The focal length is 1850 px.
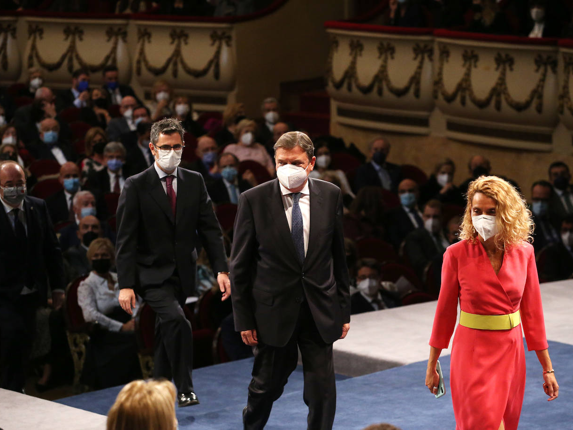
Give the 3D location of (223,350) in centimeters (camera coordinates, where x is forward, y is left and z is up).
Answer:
(1061, 36, -78)

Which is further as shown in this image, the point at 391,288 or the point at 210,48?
the point at 210,48

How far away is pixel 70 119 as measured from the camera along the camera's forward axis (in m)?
20.2

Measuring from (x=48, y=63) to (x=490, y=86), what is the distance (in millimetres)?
8991

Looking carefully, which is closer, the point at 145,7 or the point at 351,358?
the point at 351,358

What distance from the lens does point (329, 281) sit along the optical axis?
260 inches

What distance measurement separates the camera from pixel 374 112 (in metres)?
20.9

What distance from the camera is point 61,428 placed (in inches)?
303

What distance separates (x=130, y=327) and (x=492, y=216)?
17.2ft

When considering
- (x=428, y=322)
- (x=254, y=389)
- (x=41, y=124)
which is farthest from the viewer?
(x=41, y=124)

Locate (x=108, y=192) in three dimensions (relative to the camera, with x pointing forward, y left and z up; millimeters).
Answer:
(14757, 1417, 181)

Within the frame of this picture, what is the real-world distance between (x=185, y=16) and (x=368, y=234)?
9293mm

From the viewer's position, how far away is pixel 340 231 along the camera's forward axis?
668cm

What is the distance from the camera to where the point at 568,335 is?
1037 cm

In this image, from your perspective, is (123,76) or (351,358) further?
(123,76)

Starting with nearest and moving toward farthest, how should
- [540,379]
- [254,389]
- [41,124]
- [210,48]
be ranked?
[254,389], [540,379], [41,124], [210,48]

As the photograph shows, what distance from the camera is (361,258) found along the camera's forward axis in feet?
41.3

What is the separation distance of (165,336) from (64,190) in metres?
6.44

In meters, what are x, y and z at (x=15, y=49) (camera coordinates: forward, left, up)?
(26.15, 3.83, 2.34)

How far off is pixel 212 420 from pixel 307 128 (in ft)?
49.6

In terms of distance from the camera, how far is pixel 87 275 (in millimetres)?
11095

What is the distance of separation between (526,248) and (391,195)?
959cm

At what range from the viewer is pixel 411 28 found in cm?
1947
